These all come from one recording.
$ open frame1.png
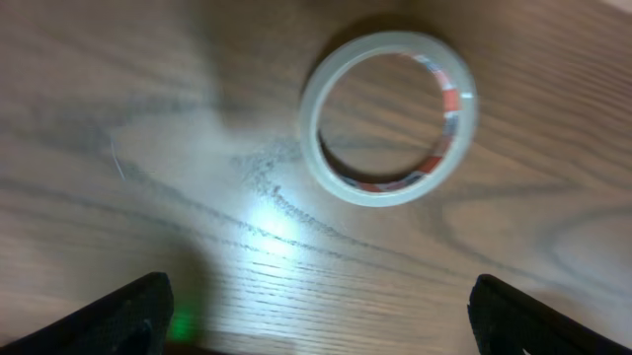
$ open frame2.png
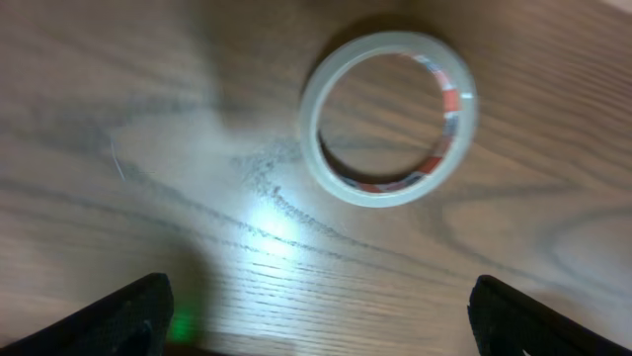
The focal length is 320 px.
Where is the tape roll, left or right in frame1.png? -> right
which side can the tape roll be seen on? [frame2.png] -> right
